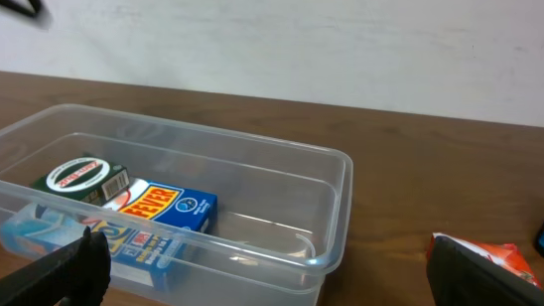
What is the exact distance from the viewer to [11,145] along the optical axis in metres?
0.294

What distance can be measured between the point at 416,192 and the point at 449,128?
0.217m

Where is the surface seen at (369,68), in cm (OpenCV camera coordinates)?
(17.0, -14.8, 55.6)

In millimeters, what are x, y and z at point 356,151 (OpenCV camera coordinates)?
(125, -2, 477)

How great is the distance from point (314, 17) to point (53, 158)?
426mm

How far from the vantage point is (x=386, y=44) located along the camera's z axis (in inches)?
20.90

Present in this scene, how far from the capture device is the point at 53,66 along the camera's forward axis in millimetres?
673

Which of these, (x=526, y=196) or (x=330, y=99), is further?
(x=330, y=99)

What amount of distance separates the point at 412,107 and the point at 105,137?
49.8cm

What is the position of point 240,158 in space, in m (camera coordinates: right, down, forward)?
(-0.030, 0.005, 0.314)

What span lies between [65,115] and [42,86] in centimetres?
40.2

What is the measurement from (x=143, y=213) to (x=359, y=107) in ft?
1.424

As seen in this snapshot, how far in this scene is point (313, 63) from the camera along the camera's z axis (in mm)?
569

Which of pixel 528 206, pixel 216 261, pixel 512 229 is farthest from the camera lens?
pixel 528 206

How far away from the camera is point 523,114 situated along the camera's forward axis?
1.821 feet

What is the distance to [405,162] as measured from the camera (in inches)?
18.00

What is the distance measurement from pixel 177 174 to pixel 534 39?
1.849 ft

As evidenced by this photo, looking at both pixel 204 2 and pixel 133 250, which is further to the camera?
pixel 204 2

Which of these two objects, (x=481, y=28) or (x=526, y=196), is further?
(x=481, y=28)

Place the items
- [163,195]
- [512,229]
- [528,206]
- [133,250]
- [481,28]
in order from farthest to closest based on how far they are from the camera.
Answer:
[481,28], [528,206], [512,229], [163,195], [133,250]

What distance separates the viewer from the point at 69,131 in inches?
13.38

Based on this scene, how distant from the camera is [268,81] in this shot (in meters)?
0.602

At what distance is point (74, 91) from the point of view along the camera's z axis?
62.0cm
